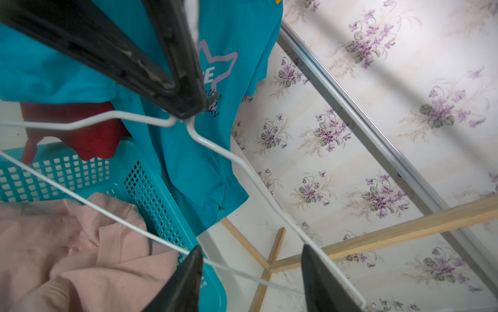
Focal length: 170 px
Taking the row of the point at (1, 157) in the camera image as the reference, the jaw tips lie below it.
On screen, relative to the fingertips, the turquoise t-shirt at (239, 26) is higher.
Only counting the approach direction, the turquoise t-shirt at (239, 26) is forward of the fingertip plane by 31.1 cm.
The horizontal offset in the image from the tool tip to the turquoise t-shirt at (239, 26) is 2.4 cm left.
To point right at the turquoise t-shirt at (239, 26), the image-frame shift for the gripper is up.
